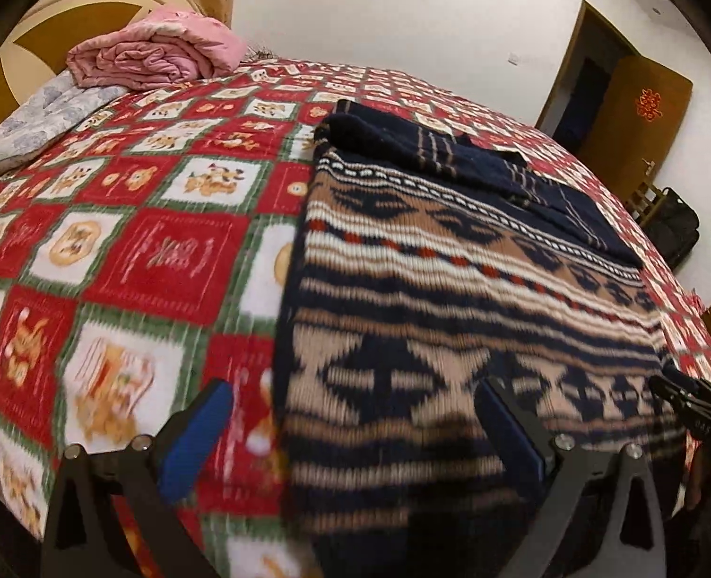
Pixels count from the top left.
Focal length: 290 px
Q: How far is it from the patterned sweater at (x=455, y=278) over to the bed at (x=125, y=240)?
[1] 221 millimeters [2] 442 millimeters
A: 1
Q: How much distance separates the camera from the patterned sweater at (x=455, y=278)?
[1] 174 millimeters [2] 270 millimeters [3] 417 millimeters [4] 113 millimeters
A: 1
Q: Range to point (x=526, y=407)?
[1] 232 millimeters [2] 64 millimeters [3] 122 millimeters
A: 3
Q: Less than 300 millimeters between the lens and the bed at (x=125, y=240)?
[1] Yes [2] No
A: 1
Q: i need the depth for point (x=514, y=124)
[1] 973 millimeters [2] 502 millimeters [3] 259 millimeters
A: 1
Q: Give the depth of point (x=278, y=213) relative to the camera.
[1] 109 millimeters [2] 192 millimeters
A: 2
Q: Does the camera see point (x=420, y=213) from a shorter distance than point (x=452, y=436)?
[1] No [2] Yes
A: 1
